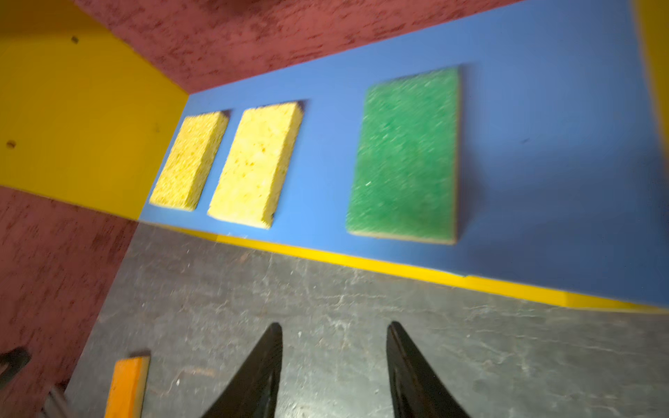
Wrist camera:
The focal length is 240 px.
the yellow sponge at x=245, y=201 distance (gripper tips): 0.160 metres
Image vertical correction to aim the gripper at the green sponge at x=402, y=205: Up
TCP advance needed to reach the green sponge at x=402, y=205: 0.073 metres
